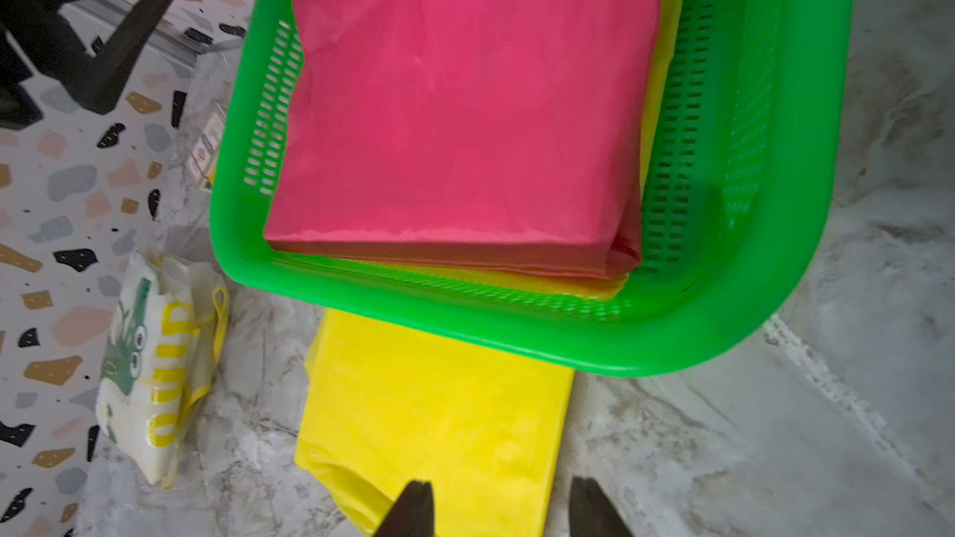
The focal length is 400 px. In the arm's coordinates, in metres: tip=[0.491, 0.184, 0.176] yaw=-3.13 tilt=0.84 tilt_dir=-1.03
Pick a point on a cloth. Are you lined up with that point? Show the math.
Cloth: pixel (466, 120)
Where the gripper would land, going straight down: (642, 429)
Error right in the image ≈ -0.067 m
Error up in the image ≈ 0.158 m
Image right, in the arm's axes = (cos(yaw), sin(yaw)) = (cos(-3.13), sin(-3.13)) = (-1.000, -0.012)
Image up, in the arm's axes = (-sin(yaw), cos(yaw)) = (0.012, -1.000)
Move = error right × image right + error up × image up = -0.067 × (-1.000, -0.012) + 0.158 × (0.012, -1.000) = (0.069, -0.157) m
Target = tip + move = (0.491, 0.184) + (0.069, -0.157) = (0.560, 0.027) m
Length of the move = √(0.069² + (-0.157)²) = 0.171 m
Lined up (within 0.02 m)? 0.171 ≥ 0.02, so no
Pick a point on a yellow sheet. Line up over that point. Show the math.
Yellow sheet: pixel (422, 406)
Where the gripper would land, going straight down: (642, 429)
Error right in the image ≈ -0.146 m
Error up in the image ≈ 0.007 m
Image right, in the arm's axes = (cos(yaw), sin(yaw)) = (cos(-3.13), sin(-3.13)) = (-1.000, -0.012)
Image up, in the arm's axes = (-sin(yaw), cos(yaw)) = (0.012, -1.000)
Move = error right × image right + error up × image up = -0.146 × (-1.000, -0.012) + 0.007 × (0.012, -1.000) = (0.146, -0.005) m
Target = tip + move = (0.491, 0.184) + (0.146, -0.005) = (0.637, 0.179) m
Length of the move = √(0.146² + (-0.005)²) = 0.146 m
Lined up before the move (within 0.02 m)? 0.146 ≥ 0.02, so no
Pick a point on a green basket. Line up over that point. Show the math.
Green basket: pixel (667, 323)
Where the gripper would land, going straight down: (642, 429)
Error right in the image ≈ 0.032 m
Error up in the image ≈ 0.045 m
Image right, in the arm's axes = (cos(yaw), sin(yaw)) = (cos(-3.13), sin(-3.13)) = (-1.000, -0.012)
Image up, in the arm's axes = (-sin(yaw), cos(yaw)) = (0.012, -1.000)
Move = error right × image right + error up × image up = 0.032 × (-1.000, -0.012) + 0.045 × (0.012, -1.000) = (-0.031, -0.045) m
Target = tip + move = (0.491, 0.184) + (-0.031, -0.045) = (0.460, 0.139) m
Length of the move = √((-0.031)² + (-0.045)²) = 0.055 m
Lined up before the move (within 0.02 m)? 0.055 ≥ 0.02, so no
